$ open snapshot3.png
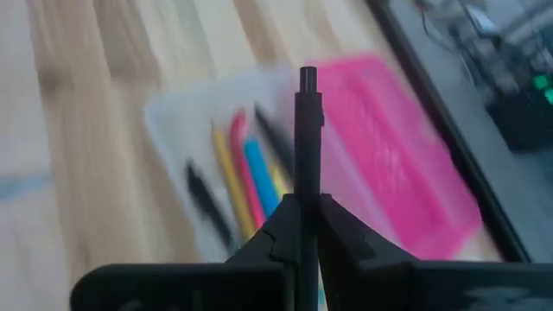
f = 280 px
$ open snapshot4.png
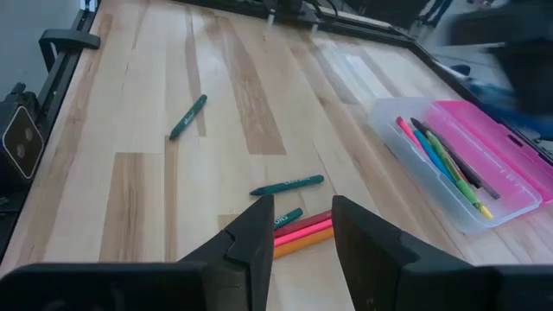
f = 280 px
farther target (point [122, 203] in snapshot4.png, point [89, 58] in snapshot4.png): point [89, 58] in snapshot4.png
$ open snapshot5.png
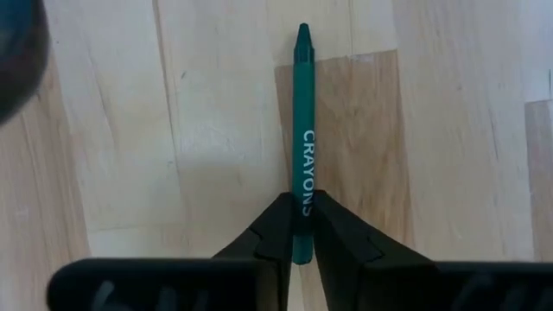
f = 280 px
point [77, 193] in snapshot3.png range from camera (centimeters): 17.5
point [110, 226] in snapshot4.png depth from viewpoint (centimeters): 21.5
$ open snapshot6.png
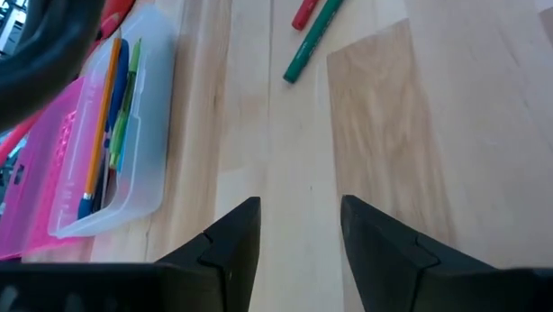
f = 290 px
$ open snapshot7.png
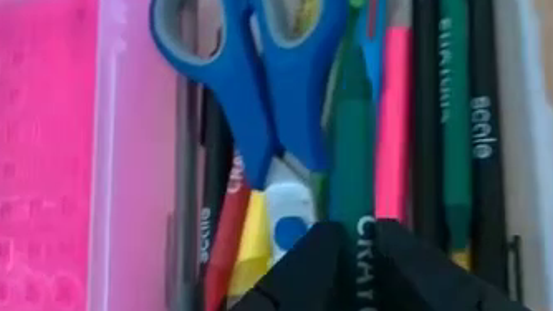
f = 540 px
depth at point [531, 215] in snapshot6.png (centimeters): 9.6
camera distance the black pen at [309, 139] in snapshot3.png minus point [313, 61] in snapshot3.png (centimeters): -21.9
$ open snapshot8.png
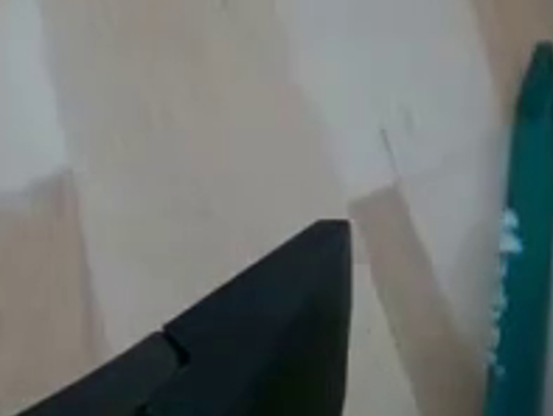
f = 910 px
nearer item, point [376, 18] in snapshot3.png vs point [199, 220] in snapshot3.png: point [199, 220] in snapshot3.png
